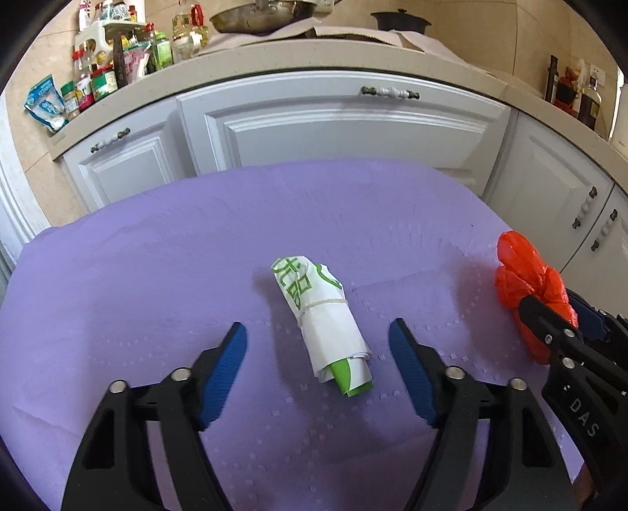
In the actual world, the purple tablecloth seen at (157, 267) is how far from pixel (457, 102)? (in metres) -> ~0.601 meters.
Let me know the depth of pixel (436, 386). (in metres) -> ~0.066 meters.
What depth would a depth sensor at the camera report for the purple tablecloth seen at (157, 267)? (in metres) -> ~0.167 meters.
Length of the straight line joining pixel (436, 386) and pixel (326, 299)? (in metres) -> ~0.068 meters.
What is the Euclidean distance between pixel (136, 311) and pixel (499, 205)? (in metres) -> ~0.831 meters.
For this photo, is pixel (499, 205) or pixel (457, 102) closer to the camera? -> Pixel (457, 102).
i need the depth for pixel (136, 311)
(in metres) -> ~0.140 meters.
